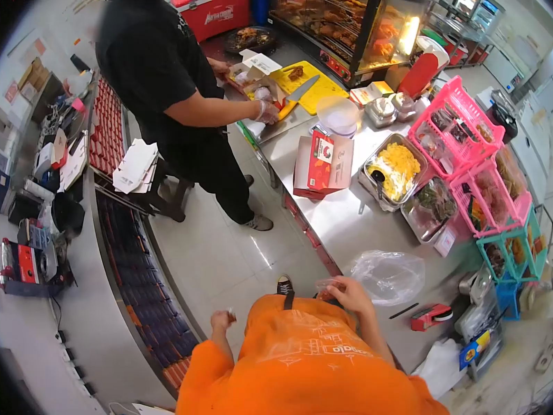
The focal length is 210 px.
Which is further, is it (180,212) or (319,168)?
(180,212)

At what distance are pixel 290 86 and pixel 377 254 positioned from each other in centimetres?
83.8

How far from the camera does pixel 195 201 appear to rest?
64.31 inches

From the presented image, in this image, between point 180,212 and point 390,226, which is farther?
point 180,212

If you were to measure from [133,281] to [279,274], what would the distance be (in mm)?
969

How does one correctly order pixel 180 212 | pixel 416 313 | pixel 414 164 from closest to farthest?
pixel 416 313, pixel 414 164, pixel 180 212

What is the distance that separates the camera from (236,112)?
1.997 ft

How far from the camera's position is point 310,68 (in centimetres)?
93.3

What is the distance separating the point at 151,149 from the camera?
111.9 cm

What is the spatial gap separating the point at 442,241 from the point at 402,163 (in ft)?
1.209

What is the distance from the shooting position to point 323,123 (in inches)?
30.74

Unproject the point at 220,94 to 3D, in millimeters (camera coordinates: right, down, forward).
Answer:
(-204, -395, 648)

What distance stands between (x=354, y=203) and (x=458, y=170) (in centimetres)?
51.0

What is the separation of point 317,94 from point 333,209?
560 mm

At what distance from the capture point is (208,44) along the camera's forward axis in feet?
3.428

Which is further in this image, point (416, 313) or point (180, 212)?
point (180, 212)

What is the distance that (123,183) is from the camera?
105.3 cm

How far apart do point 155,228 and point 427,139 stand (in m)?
1.980

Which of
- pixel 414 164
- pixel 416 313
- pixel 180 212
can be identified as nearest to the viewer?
pixel 416 313

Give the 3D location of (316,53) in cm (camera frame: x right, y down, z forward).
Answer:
(21.8, -90.2, 98.4)

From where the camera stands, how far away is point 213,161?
0.860 metres

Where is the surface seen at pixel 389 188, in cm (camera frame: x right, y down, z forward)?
(43.1, -7.4, 72.2)

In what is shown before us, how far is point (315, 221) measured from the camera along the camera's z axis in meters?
0.751
